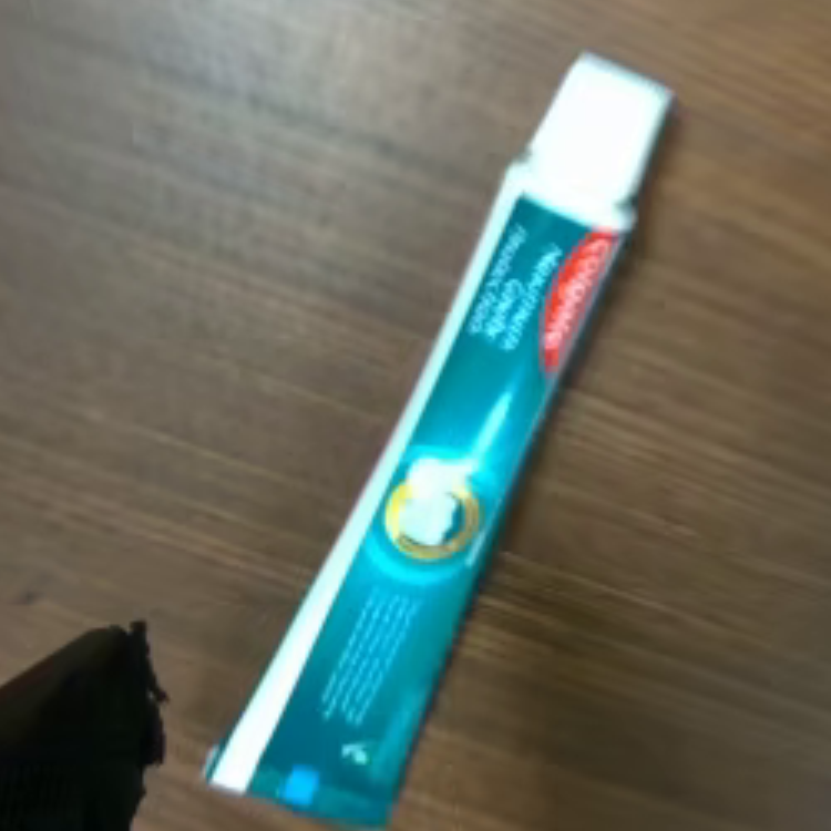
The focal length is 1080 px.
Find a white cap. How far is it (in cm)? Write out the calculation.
Position in the image: (593, 147)
Edge pixels: (569, 195), (630, 73)
Span in pixels = √((630 − 569)² + (195 − 73)²) = 136 px
Physical span ≈ 2.1 cm
Distance from the camera = focal length × physical span ÷ span in pixels = 1080 × 2.1 ÷ 136 = 16.7 cm
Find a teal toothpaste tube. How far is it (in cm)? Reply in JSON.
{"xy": [310, 752], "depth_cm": 19.3}
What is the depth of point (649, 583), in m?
0.196
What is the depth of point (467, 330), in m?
0.171
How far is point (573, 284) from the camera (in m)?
0.168
